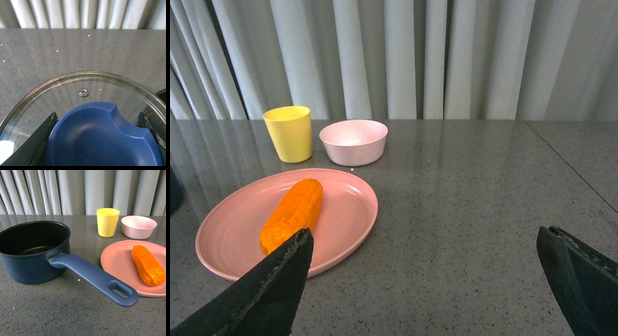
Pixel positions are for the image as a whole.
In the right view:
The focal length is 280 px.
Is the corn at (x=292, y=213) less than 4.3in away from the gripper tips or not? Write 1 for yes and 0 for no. 0
